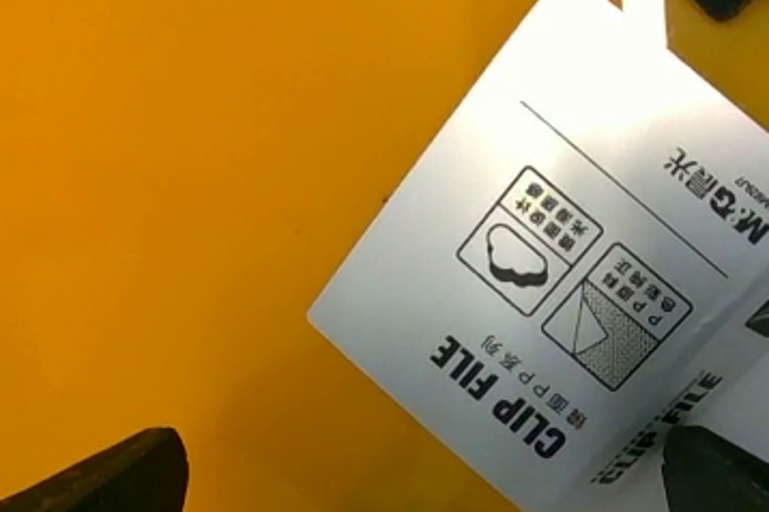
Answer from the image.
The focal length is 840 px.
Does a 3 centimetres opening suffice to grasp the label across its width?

No.

